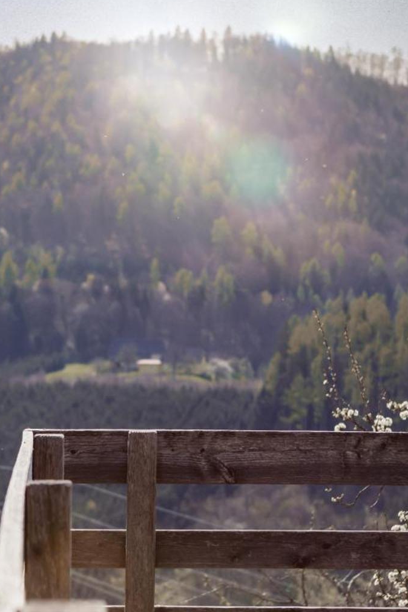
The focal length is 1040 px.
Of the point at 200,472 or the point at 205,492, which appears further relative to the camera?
the point at 205,492

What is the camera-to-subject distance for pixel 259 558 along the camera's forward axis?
4.14 m

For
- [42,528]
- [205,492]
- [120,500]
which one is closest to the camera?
[42,528]

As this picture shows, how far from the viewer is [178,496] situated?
6325cm

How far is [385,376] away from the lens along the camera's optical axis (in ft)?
206

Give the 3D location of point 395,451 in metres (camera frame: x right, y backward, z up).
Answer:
(0.79, -4.29, -0.60)

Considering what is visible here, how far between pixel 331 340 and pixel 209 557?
2444 inches

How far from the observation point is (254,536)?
418cm

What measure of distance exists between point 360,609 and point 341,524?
3701cm

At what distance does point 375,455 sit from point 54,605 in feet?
10.3

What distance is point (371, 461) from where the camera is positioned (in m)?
4.27

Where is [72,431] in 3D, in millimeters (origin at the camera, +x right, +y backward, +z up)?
(-546, -4271, -521)

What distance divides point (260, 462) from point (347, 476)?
36 centimetres

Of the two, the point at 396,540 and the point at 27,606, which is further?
the point at 396,540

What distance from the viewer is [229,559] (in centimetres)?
409

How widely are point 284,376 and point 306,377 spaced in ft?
8.95

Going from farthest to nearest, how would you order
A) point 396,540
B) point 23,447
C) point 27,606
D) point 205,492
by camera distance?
point 205,492 → point 396,540 → point 23,447 → point 27,606

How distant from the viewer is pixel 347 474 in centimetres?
422

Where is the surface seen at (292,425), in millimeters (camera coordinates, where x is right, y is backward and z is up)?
(5770, -68205, -7900)

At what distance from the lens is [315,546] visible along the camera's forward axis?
4.20 m

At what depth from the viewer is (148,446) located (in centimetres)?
414

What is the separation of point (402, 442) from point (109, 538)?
126 cm
